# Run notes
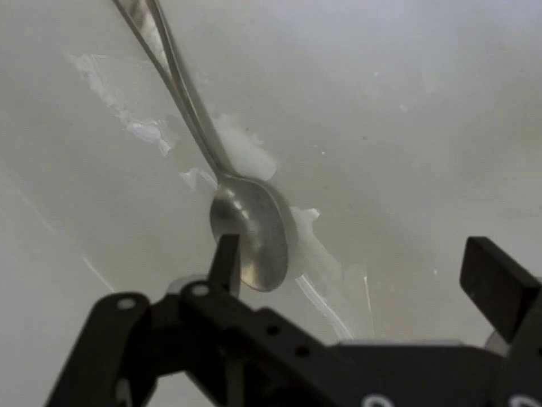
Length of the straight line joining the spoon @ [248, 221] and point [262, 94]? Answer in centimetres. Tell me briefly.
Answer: Straight line: 7.0 cm.
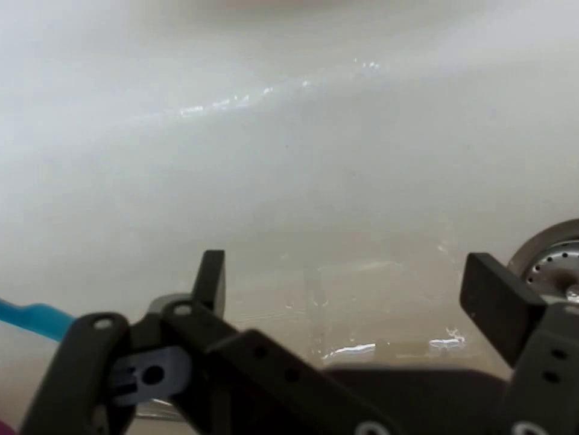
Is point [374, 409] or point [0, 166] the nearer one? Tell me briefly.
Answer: Point [374, 409] is closer to the camera.
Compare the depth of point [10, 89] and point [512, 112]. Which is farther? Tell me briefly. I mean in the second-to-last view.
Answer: Probably point [10, 89].
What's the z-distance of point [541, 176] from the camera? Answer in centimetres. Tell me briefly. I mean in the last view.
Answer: About 30.4 cm.
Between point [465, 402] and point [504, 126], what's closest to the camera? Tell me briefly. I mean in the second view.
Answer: Point [465, 402] is nearer the lens.
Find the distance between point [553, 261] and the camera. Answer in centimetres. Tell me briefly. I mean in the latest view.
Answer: Roughly 31.8 cm from the viewpoint.
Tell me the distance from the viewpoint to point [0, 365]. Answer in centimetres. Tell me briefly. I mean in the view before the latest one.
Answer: That's 21.3 cm.
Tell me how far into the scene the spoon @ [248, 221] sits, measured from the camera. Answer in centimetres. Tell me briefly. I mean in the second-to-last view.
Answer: 22.2 cm from the camera.
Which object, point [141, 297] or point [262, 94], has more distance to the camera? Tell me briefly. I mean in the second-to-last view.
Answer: point [262, 94]
